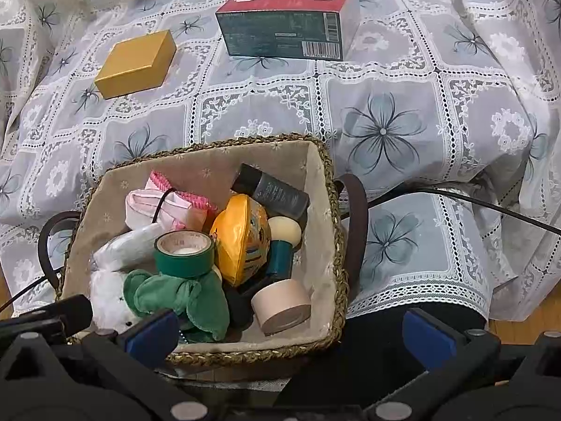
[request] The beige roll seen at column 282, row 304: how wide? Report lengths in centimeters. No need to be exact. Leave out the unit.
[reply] 5
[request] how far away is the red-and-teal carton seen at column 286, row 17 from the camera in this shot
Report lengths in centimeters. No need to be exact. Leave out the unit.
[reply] 31
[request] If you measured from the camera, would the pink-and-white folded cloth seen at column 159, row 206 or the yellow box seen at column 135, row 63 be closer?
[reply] pink-and-white folded cloth
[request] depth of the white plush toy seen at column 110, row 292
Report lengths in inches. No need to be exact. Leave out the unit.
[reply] 10
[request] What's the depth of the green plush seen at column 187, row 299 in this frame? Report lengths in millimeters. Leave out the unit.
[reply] 243
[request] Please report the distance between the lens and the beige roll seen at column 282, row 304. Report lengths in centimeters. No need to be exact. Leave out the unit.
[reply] 27
